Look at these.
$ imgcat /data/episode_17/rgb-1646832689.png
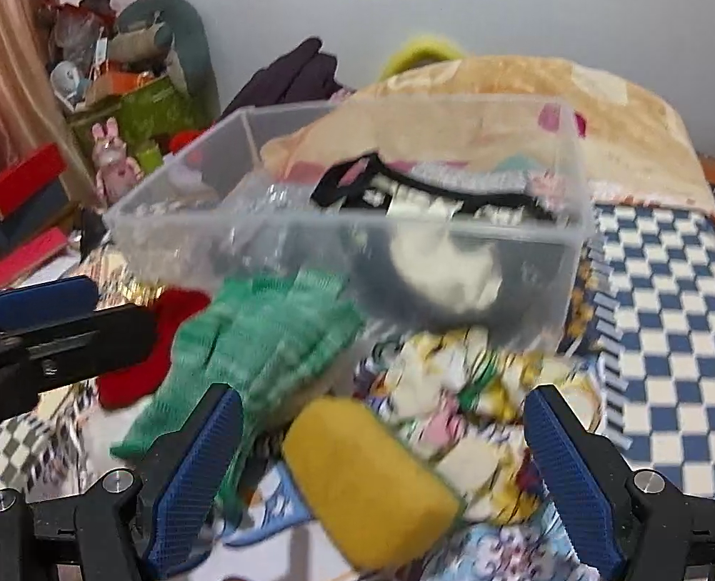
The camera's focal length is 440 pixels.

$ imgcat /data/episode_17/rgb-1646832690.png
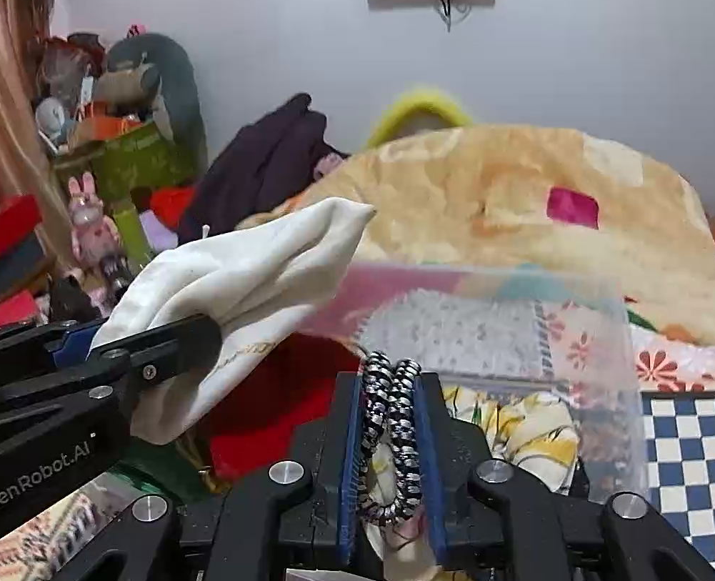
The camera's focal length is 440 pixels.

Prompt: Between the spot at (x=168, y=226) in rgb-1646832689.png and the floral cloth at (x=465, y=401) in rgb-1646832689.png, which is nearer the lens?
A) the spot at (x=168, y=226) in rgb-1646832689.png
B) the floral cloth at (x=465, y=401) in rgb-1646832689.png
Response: B

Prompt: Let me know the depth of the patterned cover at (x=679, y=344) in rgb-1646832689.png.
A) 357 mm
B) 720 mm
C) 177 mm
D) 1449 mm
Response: C

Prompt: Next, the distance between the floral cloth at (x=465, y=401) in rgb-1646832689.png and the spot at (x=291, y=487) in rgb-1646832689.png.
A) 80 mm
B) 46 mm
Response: A

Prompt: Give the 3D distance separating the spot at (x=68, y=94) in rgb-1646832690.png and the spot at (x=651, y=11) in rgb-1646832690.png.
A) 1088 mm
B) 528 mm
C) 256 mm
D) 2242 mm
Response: D

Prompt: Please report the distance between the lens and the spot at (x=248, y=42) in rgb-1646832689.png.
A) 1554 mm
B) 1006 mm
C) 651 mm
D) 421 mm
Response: A

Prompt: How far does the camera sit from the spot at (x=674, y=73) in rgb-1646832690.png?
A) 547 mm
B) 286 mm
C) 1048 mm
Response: C

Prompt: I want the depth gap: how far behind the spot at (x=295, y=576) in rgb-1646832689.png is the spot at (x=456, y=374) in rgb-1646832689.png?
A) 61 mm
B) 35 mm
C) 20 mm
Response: B

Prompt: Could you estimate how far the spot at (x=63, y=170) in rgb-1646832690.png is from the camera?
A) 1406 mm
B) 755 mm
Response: A

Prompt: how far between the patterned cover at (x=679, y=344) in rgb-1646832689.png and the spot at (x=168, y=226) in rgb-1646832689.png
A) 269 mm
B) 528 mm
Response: A

